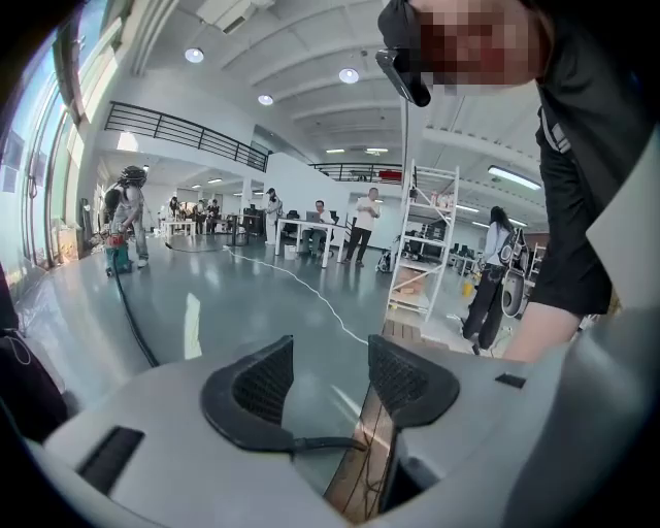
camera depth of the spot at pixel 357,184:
609 cm
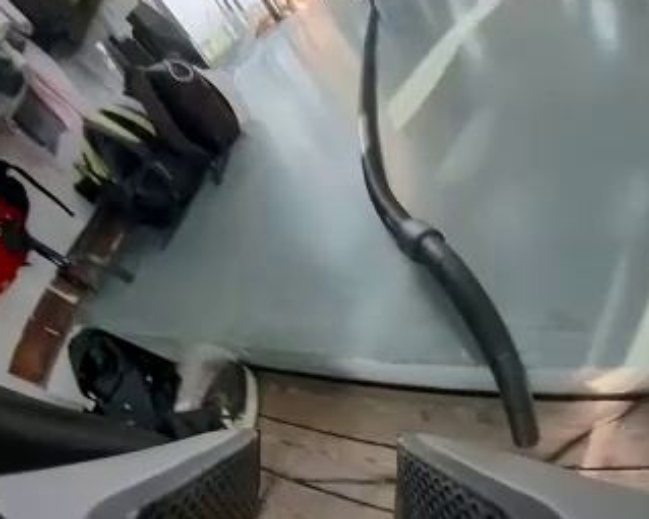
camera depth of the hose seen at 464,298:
32 cm
